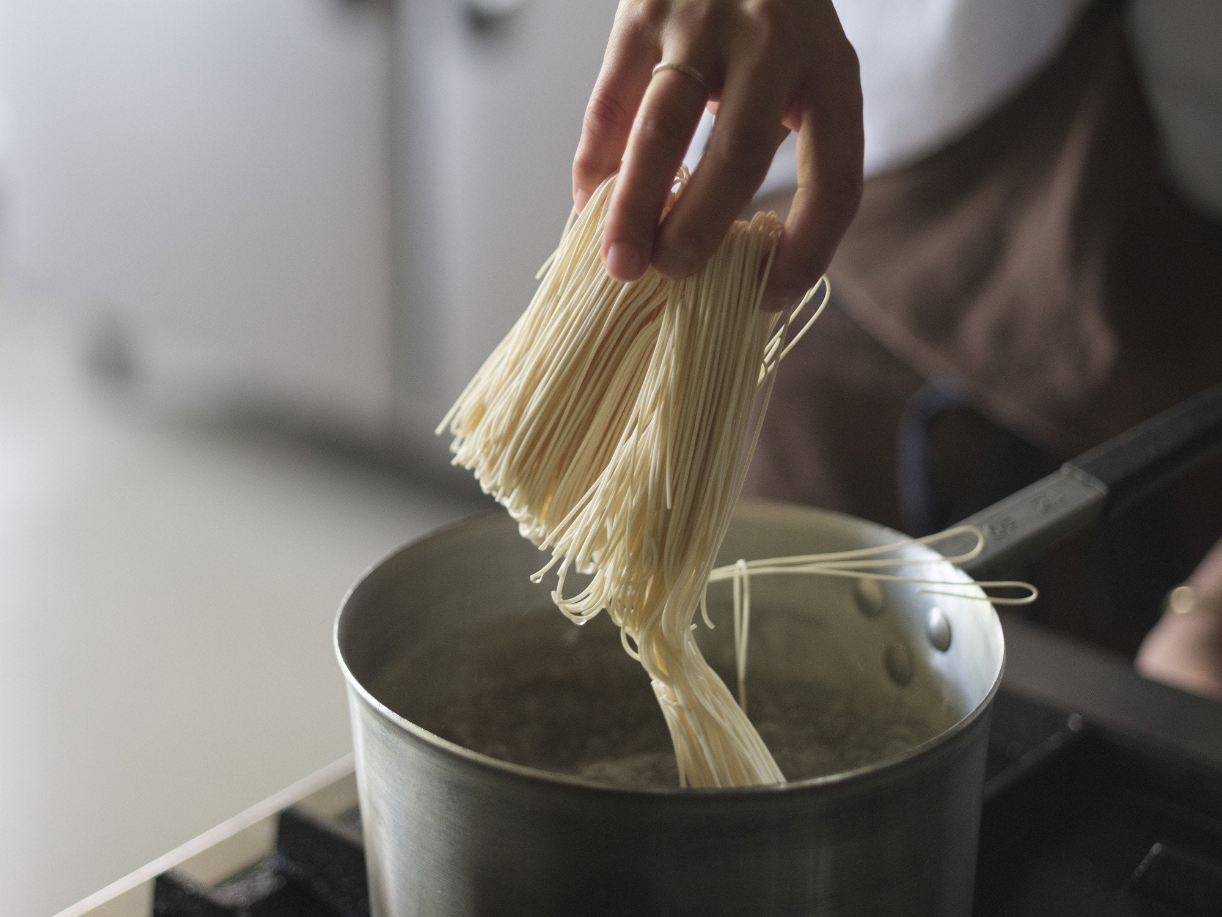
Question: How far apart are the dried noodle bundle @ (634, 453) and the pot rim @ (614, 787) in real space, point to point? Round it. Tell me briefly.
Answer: approx 13 cm

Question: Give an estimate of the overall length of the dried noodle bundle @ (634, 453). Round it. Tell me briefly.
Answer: Around 19 cm, longest side.

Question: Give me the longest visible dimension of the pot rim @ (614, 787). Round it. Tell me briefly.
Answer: About 17 cm, I think.

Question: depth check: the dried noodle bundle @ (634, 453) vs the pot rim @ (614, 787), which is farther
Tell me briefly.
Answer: The dried noodle bundle.

